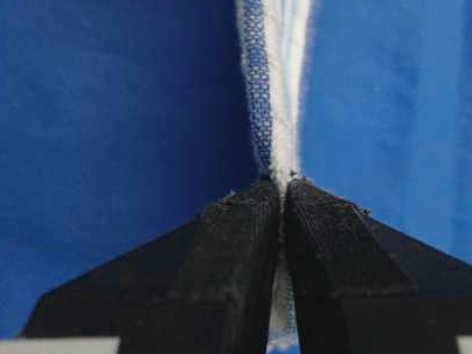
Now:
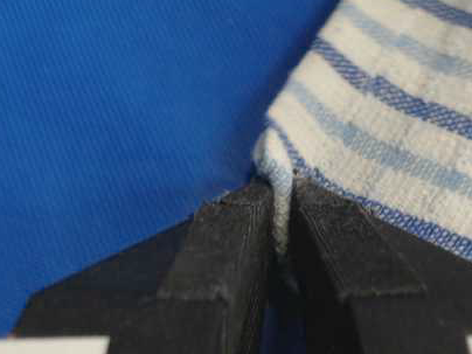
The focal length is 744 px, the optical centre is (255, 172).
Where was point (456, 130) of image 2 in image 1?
out of view
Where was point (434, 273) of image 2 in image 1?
on the gripper
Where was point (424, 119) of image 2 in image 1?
out of view
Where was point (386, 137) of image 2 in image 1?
out of view
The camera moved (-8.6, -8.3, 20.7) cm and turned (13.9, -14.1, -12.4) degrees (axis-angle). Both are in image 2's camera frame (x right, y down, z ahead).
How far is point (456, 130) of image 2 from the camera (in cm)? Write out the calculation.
In image 1: out of view, so can't triangulate
Depth ≈ 16.9 cm
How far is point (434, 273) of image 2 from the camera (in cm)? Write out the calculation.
In image 1: it moves with the camera, so can't triangulate
Depth ≈ 8.8 cm
